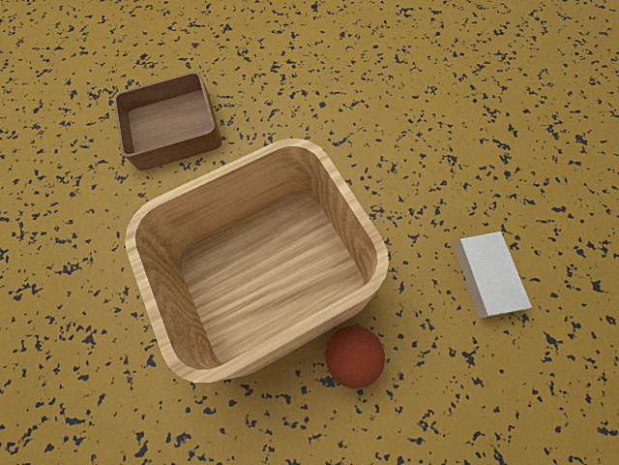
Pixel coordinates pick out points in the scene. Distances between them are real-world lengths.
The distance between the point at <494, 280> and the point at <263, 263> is 24.6 cm.
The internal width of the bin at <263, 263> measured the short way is 14.9 cm.
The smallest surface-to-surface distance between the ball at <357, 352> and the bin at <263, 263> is 0.6 cm.
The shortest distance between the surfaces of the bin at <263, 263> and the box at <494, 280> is 10.2 cm.
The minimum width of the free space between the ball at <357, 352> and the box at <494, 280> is 11.2 cm.
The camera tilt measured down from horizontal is 69°.
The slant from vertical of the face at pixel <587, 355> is 90°.
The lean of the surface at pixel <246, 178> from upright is 0°.
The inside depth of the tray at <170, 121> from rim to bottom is 2.9 cm.
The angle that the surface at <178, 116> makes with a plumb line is 90°.
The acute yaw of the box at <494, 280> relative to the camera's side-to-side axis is 80°.
